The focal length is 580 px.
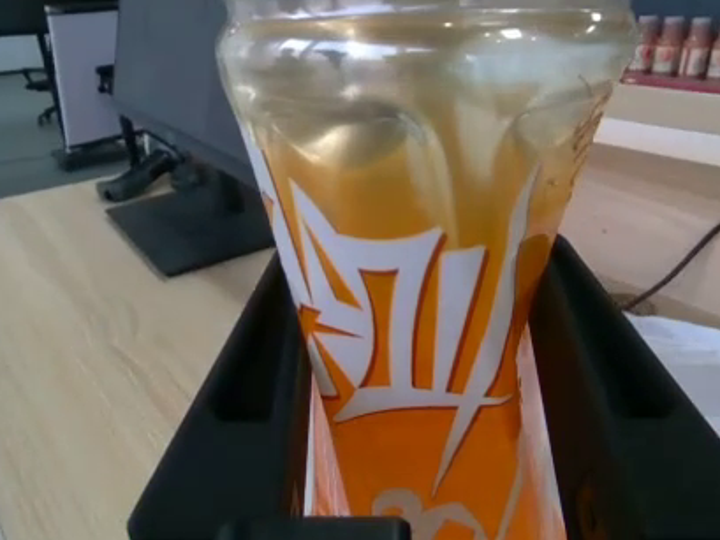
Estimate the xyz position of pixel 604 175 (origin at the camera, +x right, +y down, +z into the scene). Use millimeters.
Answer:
(213, -83, 494)

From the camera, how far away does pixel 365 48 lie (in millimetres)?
71

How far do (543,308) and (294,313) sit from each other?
0.045 m

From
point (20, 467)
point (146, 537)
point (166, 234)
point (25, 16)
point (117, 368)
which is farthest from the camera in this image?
point (25, 16)

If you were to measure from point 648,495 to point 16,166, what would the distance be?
3.861 metres

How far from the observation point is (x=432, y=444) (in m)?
0.104

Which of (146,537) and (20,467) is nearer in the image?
(146,537)

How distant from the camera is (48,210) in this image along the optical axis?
74.0 centimetres

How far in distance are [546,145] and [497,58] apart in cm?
1.6

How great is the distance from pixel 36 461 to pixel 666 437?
1.313 feet

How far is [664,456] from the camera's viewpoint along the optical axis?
7.2 centimetres

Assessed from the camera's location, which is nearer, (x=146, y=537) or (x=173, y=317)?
(x=146, y=537)

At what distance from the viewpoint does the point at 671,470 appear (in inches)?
2.76

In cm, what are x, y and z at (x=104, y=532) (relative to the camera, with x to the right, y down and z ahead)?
(-14.4, 14.8, 32.9)

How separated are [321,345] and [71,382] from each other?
405 millimetres

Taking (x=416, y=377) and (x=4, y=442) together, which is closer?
(x=416, y=377)

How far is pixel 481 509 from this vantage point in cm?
11.2

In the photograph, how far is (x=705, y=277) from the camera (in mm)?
456

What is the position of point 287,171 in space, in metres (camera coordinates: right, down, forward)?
(-0.010, -0.014, 0.082)

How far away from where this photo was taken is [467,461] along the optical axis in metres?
0.107

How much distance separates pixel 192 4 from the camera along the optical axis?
57.2 cm

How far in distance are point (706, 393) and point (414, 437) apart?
0.233 metres

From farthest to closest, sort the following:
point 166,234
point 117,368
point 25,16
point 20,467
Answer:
point 25,16
point 166,234
point 117,368
point 20,467
